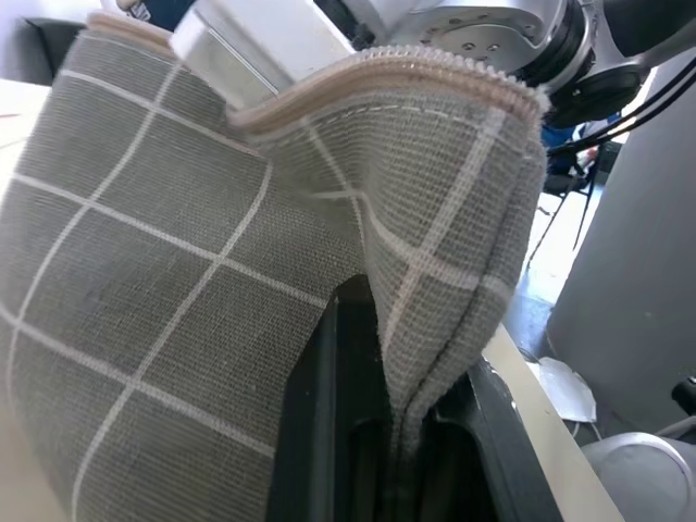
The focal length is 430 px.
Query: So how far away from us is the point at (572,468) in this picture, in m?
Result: roughly 0.187m
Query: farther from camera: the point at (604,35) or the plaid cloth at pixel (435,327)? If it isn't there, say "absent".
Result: the point at (604,35)
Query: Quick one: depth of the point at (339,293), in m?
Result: roughly 0.071m
